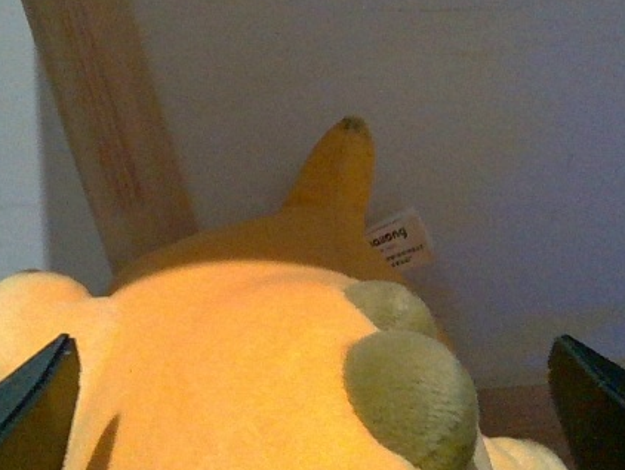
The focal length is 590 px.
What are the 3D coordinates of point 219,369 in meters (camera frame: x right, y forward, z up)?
(-0.017, 0.105, -0.024)

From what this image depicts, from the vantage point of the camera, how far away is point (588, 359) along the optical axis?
0.098 metres

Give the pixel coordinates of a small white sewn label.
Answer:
[400,240]

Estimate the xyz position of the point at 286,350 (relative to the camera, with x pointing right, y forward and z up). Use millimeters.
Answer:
(-5, 104, -20)

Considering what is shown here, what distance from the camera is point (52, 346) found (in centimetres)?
9.2

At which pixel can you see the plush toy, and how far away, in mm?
(259, 426), 93 mm

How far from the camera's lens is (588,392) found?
0.096 meters

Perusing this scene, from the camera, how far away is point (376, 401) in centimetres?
9.3

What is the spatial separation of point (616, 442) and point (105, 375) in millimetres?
92

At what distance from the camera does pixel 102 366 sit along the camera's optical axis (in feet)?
0.402

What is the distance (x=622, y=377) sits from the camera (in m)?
0.094

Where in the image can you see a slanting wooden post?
(89, 71)

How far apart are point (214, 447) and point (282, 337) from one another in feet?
0.075

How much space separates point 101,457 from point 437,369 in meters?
0.060

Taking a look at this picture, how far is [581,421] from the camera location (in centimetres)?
9.8

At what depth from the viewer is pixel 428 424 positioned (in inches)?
3.59
